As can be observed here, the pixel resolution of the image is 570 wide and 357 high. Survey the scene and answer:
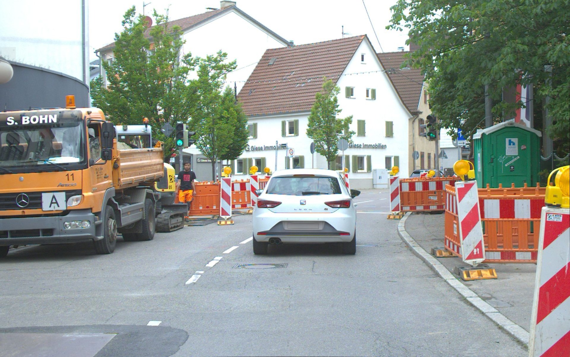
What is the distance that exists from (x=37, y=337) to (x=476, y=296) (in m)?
5.20

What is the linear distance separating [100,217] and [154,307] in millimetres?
6183

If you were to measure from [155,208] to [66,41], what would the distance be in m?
21.7

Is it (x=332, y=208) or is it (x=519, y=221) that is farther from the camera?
(x=332, y=208)

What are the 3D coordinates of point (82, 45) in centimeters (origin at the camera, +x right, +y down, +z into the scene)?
(-814, -520, 4135)

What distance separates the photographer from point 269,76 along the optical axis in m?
77.2

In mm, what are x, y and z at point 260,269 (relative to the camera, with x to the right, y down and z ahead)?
(-329, 1383, 14988)

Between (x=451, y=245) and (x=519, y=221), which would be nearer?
(x=519, y=221)

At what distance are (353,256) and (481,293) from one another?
4.76 meters

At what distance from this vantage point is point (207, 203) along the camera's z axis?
97.1 feet

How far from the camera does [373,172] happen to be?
72.0 meters

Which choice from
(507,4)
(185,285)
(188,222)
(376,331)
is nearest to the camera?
(376,331)

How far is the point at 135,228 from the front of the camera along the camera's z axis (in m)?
20.0

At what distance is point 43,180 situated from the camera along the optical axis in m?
16.7

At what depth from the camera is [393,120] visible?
73.4 metres

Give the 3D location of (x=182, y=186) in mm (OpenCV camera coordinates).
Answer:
(-2458, 276, 24793)

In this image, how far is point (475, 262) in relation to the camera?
44.2 feet

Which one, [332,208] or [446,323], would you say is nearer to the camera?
[446,323]

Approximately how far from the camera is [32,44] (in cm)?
4014

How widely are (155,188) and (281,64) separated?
5617 centimetres

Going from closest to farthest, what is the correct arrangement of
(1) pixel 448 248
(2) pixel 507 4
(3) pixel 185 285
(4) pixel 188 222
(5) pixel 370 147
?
(3) pixel 185 285
(2) pixel 507 4
(1) pixel 448 248
(4) pixel 188 222
(5) pixel 370 147

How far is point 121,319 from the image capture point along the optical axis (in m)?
10.0

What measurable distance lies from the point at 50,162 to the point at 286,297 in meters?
6.53
